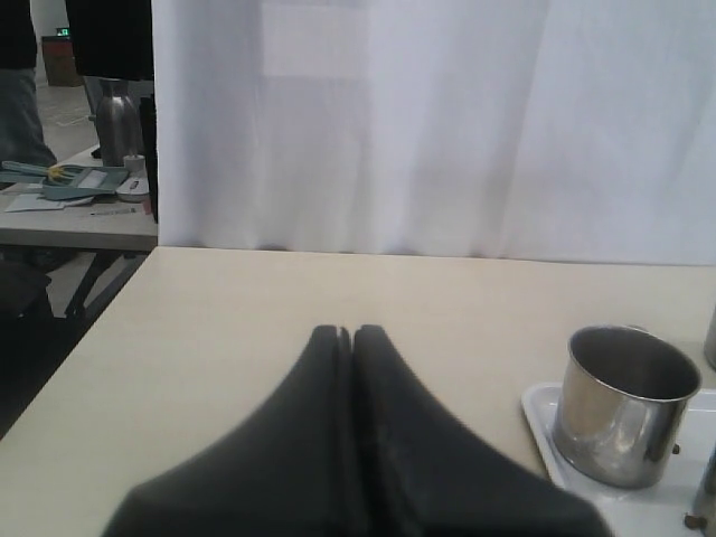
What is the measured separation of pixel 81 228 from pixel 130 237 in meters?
0.076

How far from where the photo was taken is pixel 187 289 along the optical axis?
2.037 feet

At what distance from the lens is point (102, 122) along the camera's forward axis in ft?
3.350

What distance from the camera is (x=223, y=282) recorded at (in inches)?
25.10

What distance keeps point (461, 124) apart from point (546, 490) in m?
0.615

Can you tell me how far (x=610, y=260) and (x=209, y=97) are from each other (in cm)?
53.6

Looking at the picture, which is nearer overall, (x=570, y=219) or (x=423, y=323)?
(x=423, y=323)

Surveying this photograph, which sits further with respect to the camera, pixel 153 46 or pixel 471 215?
pixel 471 215

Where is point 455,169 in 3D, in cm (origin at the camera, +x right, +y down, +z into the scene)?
(12.2, -8.9, 66.6)

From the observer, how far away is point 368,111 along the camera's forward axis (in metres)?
0.636

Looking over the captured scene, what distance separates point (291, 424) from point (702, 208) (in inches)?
29.58

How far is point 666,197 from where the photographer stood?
2.230 feet

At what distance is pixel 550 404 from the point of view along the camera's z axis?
0.450m

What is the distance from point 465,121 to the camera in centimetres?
64.2

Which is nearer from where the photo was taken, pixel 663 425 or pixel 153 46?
pixel 663 425

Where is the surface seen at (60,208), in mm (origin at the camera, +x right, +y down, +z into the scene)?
(-457, -54, 863)

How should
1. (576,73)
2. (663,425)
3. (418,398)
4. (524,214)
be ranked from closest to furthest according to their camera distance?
(418,398) → (663,425) → (576,73) → (524,214)

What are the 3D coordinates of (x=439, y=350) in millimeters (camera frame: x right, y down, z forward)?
(79, 102, 522)

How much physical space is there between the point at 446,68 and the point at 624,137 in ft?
0.741

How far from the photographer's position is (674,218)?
69.1 centimetres

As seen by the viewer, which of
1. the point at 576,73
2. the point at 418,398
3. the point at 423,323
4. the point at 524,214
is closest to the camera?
the point at 418,398

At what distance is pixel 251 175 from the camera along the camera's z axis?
2.207ft

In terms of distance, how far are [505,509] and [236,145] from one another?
64.0 centimetres
